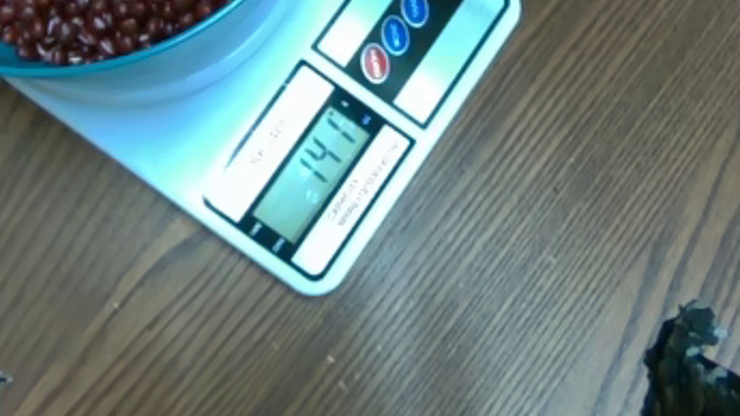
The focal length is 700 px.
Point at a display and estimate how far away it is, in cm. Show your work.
Position in the image: (309, 176)
Endpoints: (274, 229), (348, 121)
Size in pixels = sqrt((348 - 274)^2 + (229 - 121)^2) = 131 px
Actual size ≈ 5.0 cm
Distance from the camera = focal length * actual size / size in pixels = 700 * 5.0 / 131 = 26.7 cm
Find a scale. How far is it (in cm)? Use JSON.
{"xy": [282, 125], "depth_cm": 27.0}
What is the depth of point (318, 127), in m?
0.272
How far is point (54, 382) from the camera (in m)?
0.269
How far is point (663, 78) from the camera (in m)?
0.299
